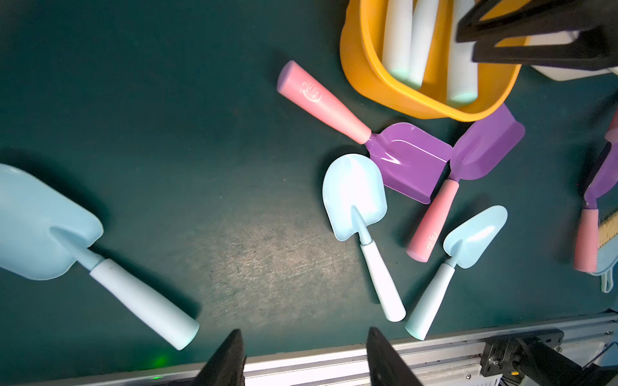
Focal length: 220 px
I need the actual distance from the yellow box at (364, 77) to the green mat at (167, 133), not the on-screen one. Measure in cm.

17.6

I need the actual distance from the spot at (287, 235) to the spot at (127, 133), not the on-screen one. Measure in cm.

16.8

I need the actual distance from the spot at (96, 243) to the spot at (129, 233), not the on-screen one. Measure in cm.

2.7

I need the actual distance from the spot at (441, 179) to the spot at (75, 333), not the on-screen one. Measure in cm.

42.7

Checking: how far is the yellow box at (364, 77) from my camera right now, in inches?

7.2

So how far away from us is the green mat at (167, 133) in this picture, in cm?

19.0

